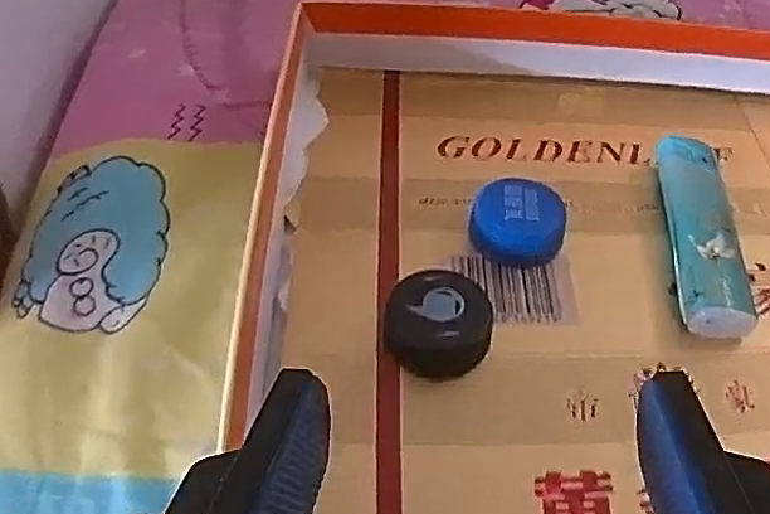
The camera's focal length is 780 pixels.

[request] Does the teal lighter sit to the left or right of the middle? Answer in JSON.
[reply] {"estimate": "right"}
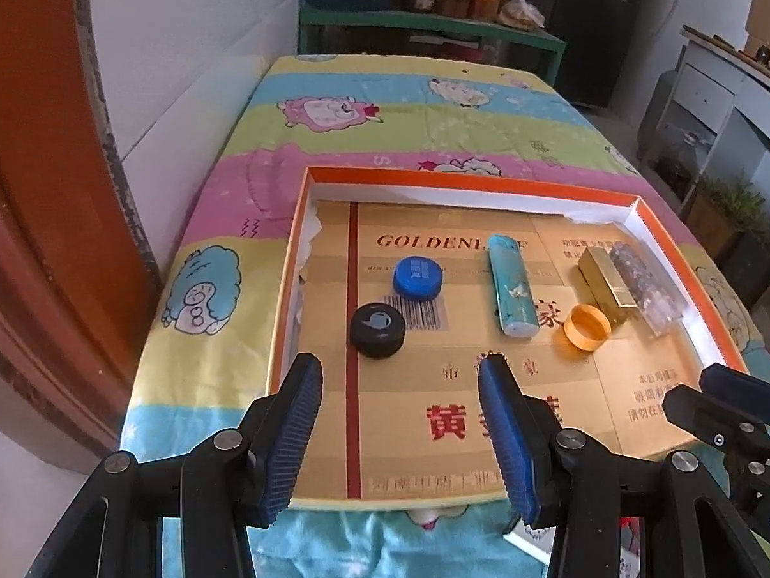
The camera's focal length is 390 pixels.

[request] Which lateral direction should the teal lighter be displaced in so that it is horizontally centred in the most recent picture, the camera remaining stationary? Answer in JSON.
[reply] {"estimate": "left"}
